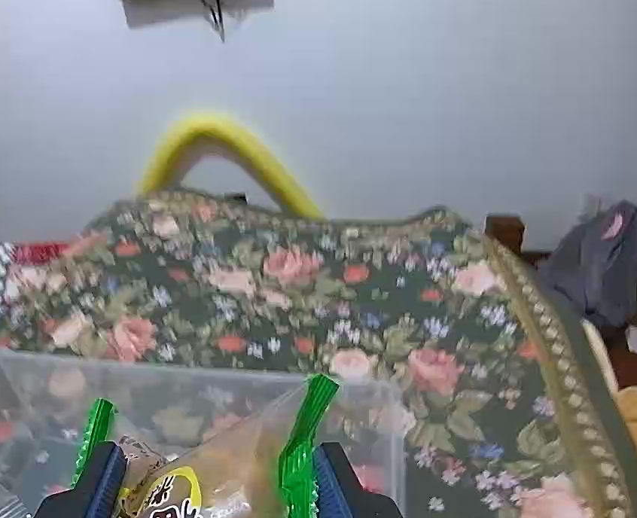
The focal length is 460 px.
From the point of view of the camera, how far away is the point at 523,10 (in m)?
1.12

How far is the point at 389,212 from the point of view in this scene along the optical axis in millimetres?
1467

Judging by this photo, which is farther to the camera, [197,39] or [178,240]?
[197,39]

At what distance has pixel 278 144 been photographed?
53.35 inches

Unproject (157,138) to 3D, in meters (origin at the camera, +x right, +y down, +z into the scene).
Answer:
(-0.466, -0.378, 1.326)

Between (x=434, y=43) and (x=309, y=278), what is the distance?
1.00 m

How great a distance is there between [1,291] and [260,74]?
887 mm

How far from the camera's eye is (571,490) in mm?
246

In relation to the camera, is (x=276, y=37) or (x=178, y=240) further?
(x=276, y=37)

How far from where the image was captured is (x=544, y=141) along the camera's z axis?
1326 millimetres

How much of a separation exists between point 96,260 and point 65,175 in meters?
1.09

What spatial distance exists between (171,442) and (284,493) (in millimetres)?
216

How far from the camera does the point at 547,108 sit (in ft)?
4.17

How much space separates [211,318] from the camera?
1.334ft

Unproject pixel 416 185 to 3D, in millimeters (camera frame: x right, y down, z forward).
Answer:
(308, -231, 1418)

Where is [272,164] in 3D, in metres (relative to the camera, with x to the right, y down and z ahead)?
(-0.130, -0.284, 1.378)

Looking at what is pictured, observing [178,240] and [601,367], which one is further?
[178,240]

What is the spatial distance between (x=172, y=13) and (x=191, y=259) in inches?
38.27

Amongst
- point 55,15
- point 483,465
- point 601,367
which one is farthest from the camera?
point 55,15

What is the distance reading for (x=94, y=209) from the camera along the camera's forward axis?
56.33 inches

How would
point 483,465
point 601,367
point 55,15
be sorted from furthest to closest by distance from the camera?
point 55,15, point 601,367, point 483,465

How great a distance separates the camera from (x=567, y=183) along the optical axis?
1.39 m

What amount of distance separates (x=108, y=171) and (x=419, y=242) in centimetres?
116.6
